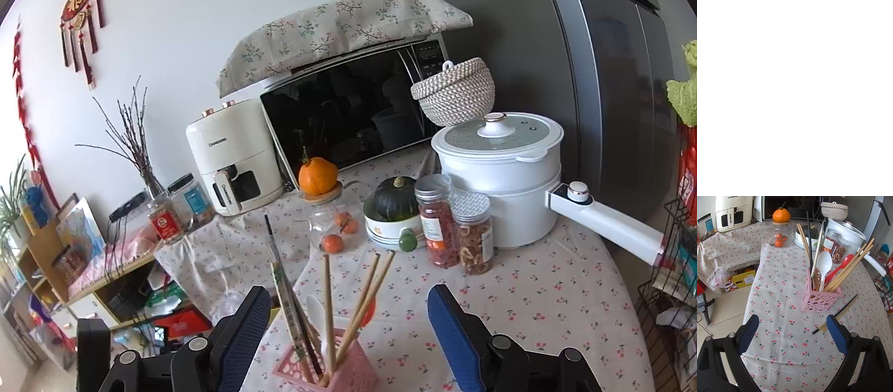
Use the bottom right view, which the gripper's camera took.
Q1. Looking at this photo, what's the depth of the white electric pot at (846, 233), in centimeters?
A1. about 30.4 cm

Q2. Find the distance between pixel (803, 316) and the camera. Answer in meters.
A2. about 0.246 m

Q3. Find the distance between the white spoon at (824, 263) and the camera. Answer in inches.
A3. about 7.8 in

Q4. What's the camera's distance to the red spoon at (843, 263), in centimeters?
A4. about 19.7 cm

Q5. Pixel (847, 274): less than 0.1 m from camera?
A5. no

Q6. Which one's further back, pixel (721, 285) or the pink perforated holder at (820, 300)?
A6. pixel (721, 285)

